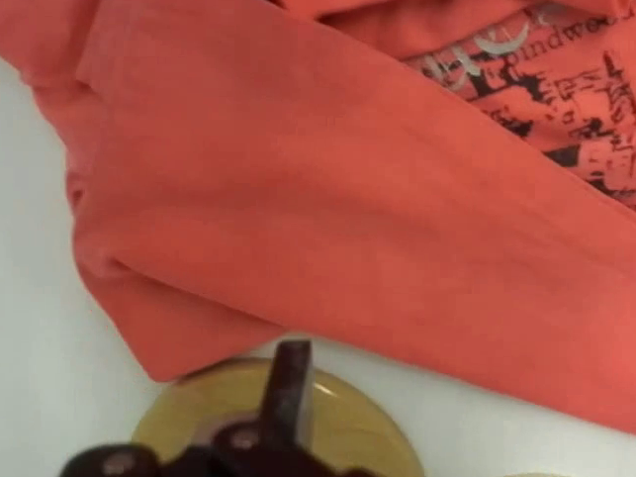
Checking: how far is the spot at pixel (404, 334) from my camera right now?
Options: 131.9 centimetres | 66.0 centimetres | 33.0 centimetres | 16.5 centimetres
33.0 centimetres
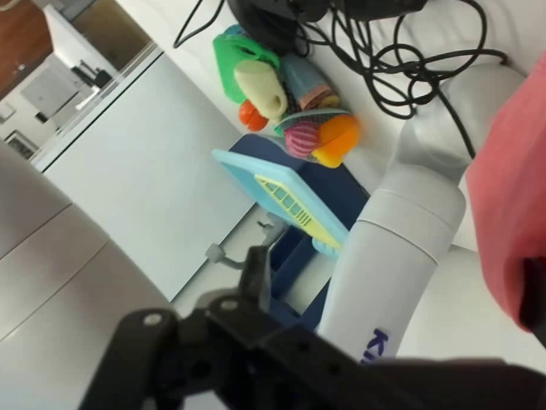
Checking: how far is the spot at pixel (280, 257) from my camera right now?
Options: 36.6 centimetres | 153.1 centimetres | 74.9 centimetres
74.9 centimetres
